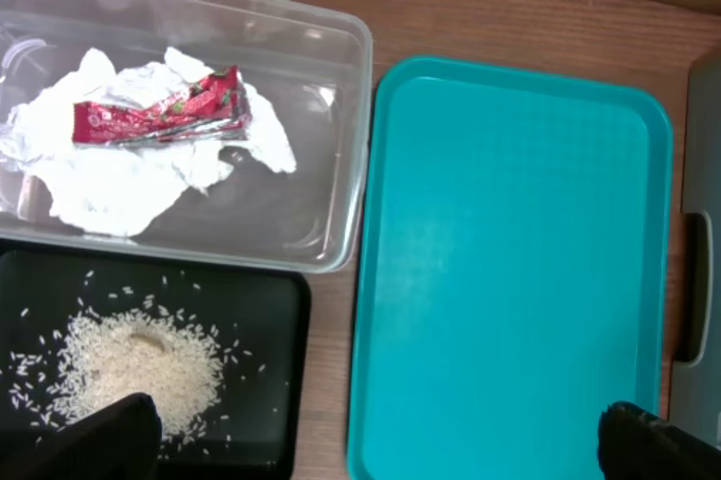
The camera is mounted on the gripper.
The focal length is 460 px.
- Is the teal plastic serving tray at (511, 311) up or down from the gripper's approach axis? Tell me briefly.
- It's down in the gripper's frame.
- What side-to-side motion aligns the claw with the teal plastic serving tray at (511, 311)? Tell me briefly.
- Probably 0.124 metres right.
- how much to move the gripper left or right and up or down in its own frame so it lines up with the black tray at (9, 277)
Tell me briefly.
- Move the gripper 0.309 metres left and 0.109 metres down.
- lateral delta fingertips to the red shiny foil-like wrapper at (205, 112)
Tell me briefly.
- Something like 0.141 metres left.
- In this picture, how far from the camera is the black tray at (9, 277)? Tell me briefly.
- Somewhere near 0.377 metres.
